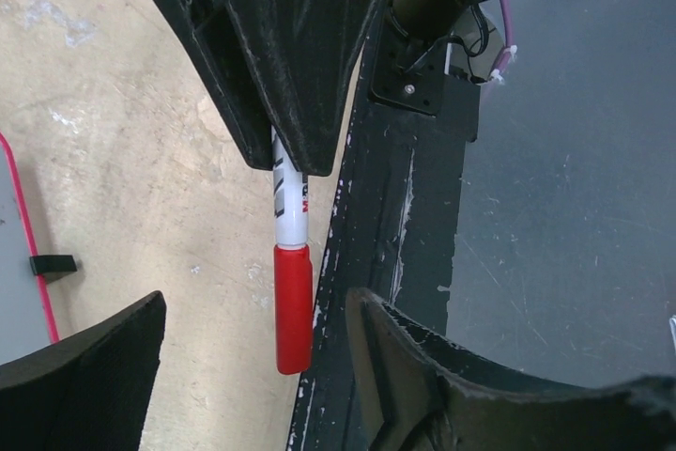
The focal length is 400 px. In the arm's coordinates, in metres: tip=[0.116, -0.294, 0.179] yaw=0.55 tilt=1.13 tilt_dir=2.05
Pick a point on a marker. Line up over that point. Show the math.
Marker: pixel (290, 180)
Going straight down, the gripper lands at: (262, 295)
Offset right in the image ~ 0.002 m
Offset up in the image ~ 0.027 m
Image right, in the arm's axes = (cos(yaw), sin(yaw)) = (cos(0.55), sin(0.55)) = (0.853, 0.523)
Image up, in the arm's axes = (-sin(yaw), cos(yaw)) = (-0.523, 0.853)
Move = offset right * image right + offset up * image up = 0.002 * (0.853, 0.523) + 0.027 * (-0.523, 0.853) = (-0.012, 0.024) m
Target = tip + move = (0.116, -0.294) + (-0.012, 0.024) = (0.104, -0.270) m
Distance to move = sqrt((-0.012)**2 + 0.024**2) = 0.027 m
Lined up before the move (within 0.02 m)? 0.027 >= 0.02, so no
